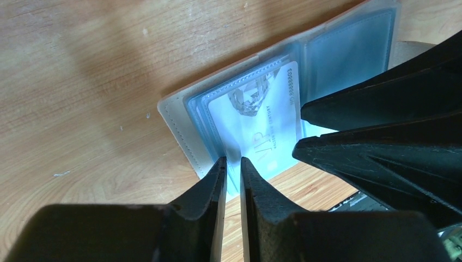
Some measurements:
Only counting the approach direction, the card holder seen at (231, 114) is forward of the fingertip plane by 9 millimetres.
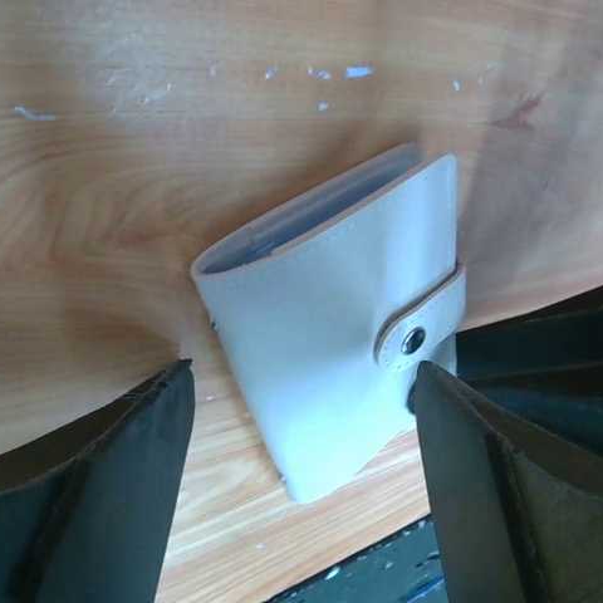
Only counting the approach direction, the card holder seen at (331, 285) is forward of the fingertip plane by 14 millimetres.
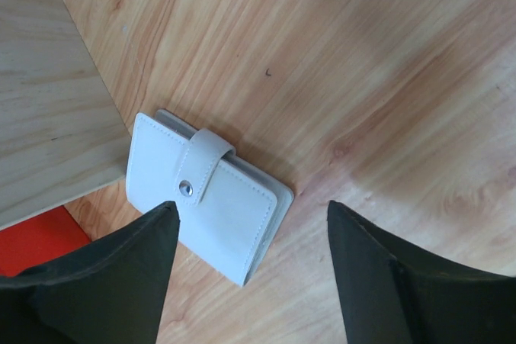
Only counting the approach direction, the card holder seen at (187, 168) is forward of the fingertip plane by 38 millimetres.
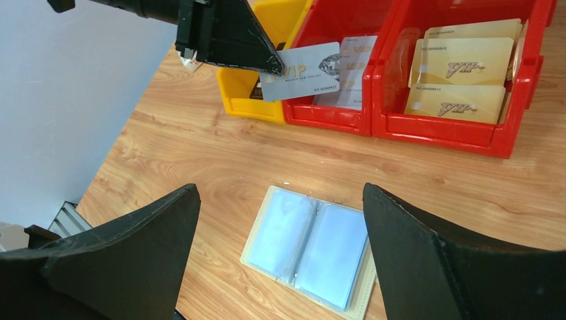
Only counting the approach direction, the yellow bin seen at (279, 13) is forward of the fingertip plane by 372 millimetres.
